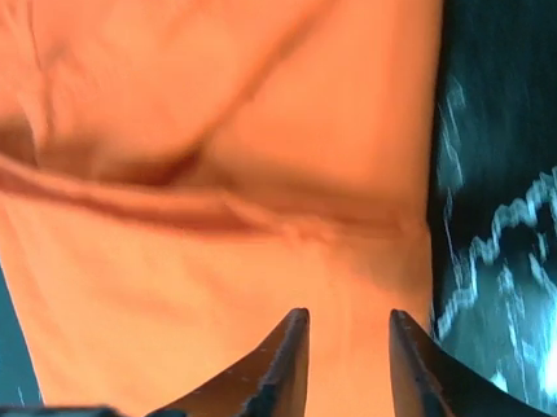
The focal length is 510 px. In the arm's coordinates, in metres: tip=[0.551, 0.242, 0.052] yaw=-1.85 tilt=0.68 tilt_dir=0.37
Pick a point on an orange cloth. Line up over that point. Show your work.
Orange cloth: pixel (206, 105)
Where the gripper would land: (390, 279)
Error right in the image ~ -0.067 m
Error up in the image ~ 0.057 m
Image right, in the arm's axes = (cos(yaw), sin(yaw)) = (cos(-1.85), sin(-1.85)) = (-0.276, -0.961)
Image up, in the arm's axes = (-sin(yaw), cos(yaw)) = (0.961, -0.276)
Move = error right * image right + error up * image up = -0.067 * (-0.276, -0.961) + 0.057 * (0.961, -0.276) = (0.073, 0.049) m
Target = tip + move = (0.551, 0.242) + (0.073, 0.049) = (0.624, 0.291) m
Length of the move = sqrt(0.073**2 + 0.049**2) = 0.088 m
Already lined up (within 0.02 m)? 0.088 >= 0.02, so no
